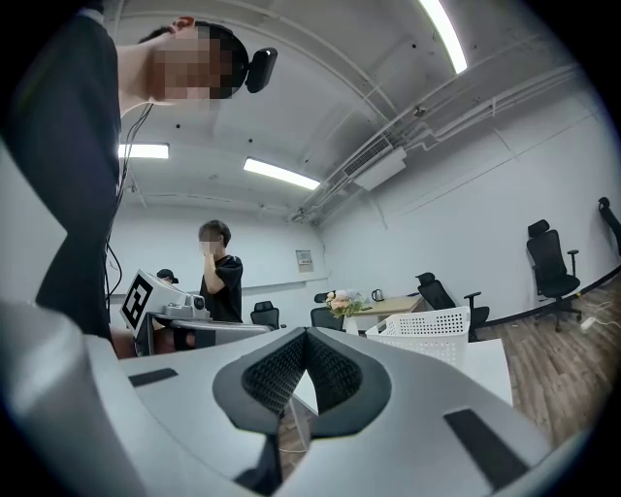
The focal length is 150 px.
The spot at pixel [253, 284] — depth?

Roughly 2654 millimeters.

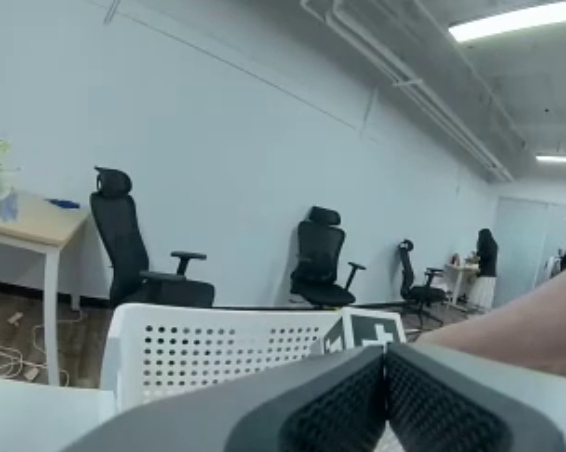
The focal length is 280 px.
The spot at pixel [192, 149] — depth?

Roughly 2417 millimeters.

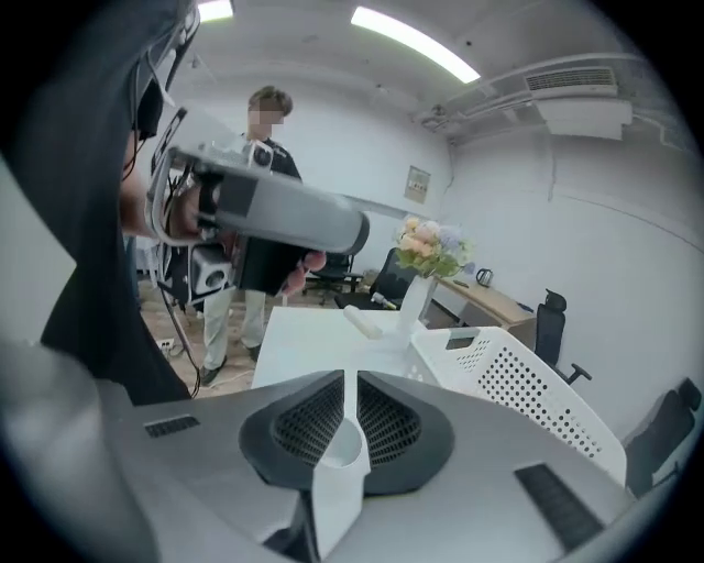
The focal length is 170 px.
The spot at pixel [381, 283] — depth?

Roughly 1655 millimeters.

